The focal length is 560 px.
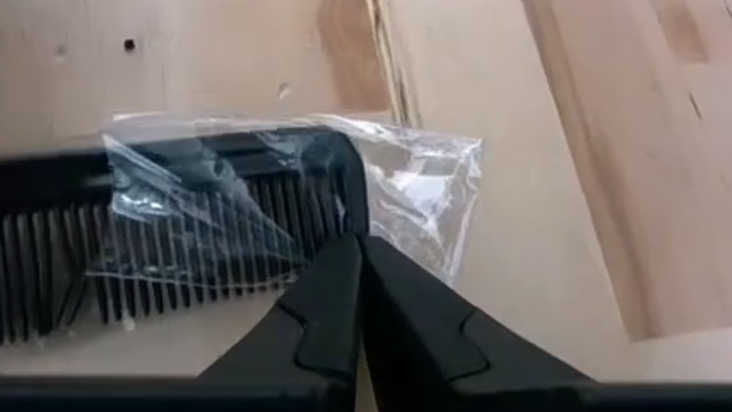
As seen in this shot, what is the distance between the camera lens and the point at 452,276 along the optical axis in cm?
13.4

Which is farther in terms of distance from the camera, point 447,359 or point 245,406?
point 447,359

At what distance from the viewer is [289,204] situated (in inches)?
4.75

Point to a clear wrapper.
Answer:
(431, 190)

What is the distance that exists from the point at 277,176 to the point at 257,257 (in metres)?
0.018

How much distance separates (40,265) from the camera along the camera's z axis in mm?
105

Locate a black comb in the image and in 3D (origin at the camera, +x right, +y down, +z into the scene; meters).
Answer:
(50, 267), at (-0.063, 0.013, 0.106)

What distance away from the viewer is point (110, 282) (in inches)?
4.27

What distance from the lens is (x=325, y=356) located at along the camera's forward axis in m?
0.064

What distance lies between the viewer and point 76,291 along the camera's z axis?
10.7 cm

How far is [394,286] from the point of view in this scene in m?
0.086

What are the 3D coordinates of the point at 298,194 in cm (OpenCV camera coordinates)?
(-1.5, -0.3, 12.1)

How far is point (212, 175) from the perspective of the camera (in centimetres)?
11.7

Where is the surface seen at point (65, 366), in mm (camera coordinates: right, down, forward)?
(-59, 32, 105)

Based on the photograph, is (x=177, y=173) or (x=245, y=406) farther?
(x=177, y=173)

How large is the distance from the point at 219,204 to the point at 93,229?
2.6 cm

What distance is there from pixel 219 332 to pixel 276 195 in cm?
3.1

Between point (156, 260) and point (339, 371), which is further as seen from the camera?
point (156, 260)
